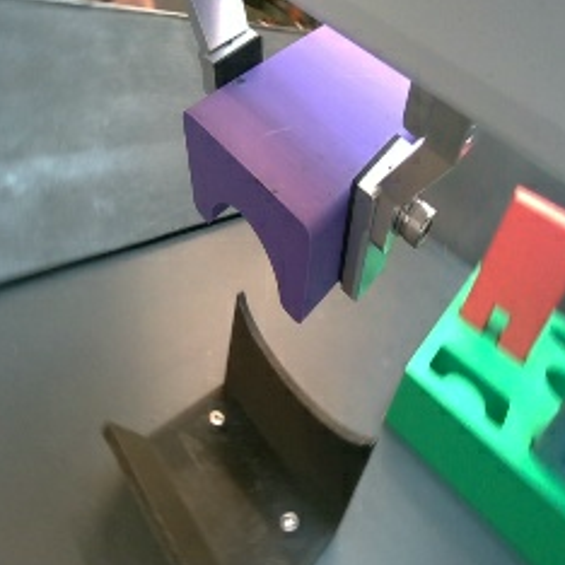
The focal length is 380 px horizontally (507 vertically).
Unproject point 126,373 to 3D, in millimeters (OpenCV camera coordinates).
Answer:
(-124, 54, 298)

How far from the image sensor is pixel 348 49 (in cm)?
14.5

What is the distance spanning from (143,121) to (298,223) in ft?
1.245

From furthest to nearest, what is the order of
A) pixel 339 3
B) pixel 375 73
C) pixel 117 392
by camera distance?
1. pixel 117 392
2. pixel 375 73
3. pixel 339 3

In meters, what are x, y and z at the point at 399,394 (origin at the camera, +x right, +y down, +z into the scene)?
(0.097, 0.070, 0.314)

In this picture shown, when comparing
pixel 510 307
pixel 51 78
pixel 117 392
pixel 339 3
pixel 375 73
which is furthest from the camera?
pixel 51 78

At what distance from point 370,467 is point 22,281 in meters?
0.323

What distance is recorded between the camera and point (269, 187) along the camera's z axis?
4.33 inches

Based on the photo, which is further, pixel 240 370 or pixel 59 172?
pixel 59 172

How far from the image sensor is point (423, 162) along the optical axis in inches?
3.99

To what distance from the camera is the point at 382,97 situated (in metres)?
0.130

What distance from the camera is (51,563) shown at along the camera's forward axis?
205 millimetres

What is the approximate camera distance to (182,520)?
0.219m

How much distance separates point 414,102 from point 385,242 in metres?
0.031

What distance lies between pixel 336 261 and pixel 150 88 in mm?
396

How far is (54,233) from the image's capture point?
346 mm

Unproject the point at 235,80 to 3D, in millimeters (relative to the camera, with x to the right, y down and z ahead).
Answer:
(-17, -55, 135)

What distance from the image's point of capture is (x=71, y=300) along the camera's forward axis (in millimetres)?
331

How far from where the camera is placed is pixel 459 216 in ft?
1.868

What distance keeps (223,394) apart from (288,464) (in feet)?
0.218

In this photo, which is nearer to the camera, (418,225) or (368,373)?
(418,225)

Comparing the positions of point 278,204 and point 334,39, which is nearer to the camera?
point 278,204

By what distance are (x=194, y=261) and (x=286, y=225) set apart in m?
0.316
